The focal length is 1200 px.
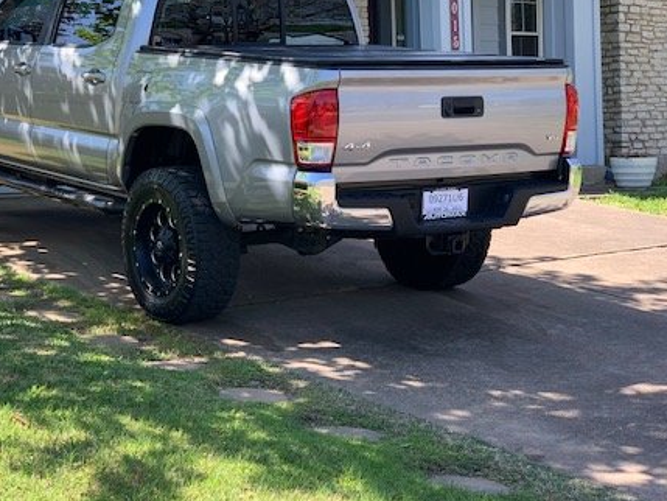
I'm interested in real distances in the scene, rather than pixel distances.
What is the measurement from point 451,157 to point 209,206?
137cm

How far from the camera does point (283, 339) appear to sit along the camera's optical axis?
22.7ft

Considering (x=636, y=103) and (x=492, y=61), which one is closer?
(x=492, y=61)

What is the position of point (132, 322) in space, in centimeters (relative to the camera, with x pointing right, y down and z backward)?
(-118, 43, -704)

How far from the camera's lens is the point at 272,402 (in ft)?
18.3

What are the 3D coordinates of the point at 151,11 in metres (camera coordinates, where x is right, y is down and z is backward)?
(-1.13, -1.48, -7.35)

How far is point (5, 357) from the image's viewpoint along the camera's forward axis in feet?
19.6

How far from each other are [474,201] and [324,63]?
4.26 feet

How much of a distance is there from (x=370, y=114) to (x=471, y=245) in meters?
2.05

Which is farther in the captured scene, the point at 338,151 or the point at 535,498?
the point at 338,151

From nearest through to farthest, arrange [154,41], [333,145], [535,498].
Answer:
1. [535,498]
2. [333,145]
3. [154,41]

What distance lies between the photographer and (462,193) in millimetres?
6670

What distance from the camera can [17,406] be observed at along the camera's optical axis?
5100mm

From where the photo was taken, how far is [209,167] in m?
6.55

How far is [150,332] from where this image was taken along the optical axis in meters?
6.88

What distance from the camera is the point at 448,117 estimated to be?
648 centimetres

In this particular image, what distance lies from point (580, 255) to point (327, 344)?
3.67 meters

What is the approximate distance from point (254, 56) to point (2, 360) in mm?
2042

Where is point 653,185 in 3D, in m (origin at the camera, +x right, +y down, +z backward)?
(4.06, -0.82, -15.46)

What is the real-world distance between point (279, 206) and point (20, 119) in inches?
111

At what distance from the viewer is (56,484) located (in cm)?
425

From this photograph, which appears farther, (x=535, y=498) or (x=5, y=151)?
(x=5, y=151)

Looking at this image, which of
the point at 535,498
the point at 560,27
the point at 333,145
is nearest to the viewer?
the point at 535,498
